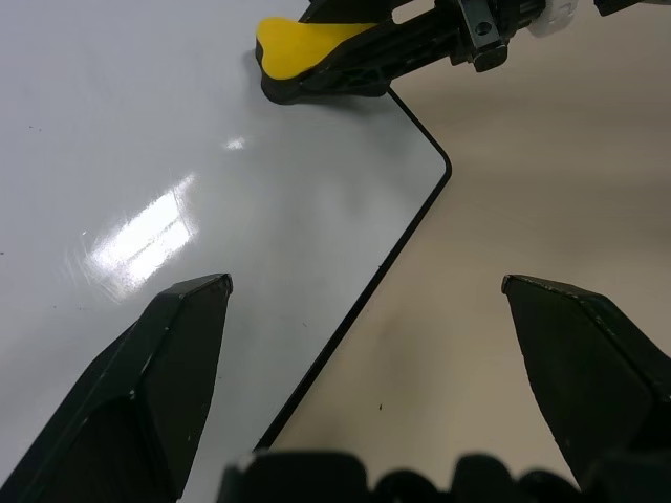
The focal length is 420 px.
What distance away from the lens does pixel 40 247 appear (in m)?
0.120

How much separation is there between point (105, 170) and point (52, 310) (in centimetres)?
4.9

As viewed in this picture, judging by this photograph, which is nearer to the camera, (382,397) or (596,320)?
(596,320)

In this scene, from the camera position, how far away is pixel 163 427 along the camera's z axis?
6.4cm

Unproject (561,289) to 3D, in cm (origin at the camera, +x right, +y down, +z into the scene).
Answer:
(4.6, 0.7, 8.3)

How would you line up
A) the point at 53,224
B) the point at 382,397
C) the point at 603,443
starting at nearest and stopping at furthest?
the point at 603,443 < the point at 53,224 < the point at 382,397

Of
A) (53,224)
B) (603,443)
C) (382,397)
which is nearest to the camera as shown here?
(603,443)

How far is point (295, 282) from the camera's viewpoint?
0.528ft

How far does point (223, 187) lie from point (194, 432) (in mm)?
102

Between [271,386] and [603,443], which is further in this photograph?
[271,386]

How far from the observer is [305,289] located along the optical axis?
0.533 ft

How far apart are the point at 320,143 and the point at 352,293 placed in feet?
0.232

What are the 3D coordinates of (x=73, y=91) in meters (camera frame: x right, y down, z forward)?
(-0.089, -0.056, 0.139)

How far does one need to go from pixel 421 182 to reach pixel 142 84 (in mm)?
136

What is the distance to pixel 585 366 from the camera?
2.85 inches

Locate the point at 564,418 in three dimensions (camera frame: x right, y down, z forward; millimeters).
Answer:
(44, 32, 79)

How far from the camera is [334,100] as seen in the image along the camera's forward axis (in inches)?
7.84

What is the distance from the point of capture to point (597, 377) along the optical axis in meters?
0.070

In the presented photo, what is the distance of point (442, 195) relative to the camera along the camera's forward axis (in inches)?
8.86

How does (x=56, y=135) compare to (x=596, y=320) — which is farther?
(x=56, y=135)

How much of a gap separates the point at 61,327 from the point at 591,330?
5.13 inches

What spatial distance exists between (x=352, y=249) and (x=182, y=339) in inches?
4.53

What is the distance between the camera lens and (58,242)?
0.122 m
